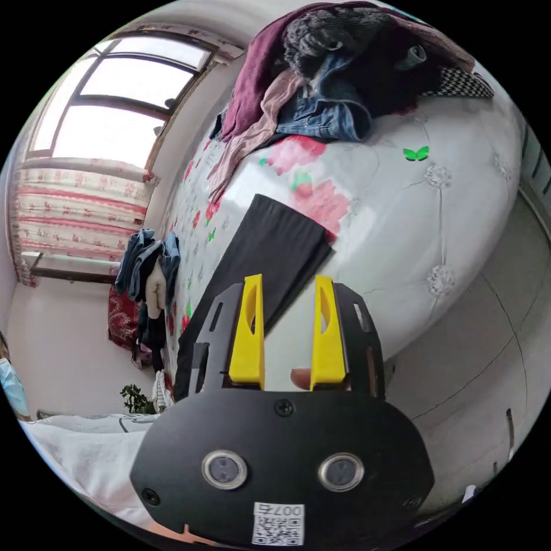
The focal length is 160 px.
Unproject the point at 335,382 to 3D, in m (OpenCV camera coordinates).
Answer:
(0.025, 0.044, 0.056)

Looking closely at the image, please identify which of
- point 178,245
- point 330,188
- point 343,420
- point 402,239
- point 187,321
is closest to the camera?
point 343,420

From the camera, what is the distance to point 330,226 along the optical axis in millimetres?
207

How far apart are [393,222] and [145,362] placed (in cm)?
217.7

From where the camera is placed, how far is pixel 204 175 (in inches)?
27.44

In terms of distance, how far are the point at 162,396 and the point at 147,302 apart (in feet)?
2.173

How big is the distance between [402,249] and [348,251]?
6.4cm

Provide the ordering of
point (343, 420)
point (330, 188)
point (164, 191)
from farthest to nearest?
point (164, 191)
point (330, 188)
point (343, 420)

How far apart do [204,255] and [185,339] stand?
0.302m

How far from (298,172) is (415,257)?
23.3 cm

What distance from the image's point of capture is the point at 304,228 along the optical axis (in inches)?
9.25

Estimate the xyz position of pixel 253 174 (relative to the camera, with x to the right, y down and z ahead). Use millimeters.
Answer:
(-56, -252, 367)

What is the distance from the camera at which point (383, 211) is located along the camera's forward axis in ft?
0.515

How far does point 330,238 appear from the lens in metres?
0.206

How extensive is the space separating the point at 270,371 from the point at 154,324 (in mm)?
1075

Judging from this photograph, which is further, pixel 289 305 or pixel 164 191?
pixel 164 191

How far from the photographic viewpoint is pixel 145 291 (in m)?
0.739

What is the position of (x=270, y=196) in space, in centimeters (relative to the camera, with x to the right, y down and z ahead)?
(-1.0, -15.7, 30.6)

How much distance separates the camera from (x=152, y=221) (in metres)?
1.504

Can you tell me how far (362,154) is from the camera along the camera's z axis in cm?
17.7

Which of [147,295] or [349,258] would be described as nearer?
[349,258]

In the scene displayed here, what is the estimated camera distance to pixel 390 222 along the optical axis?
0.151 m

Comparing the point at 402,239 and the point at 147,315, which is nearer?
the point at 402,239
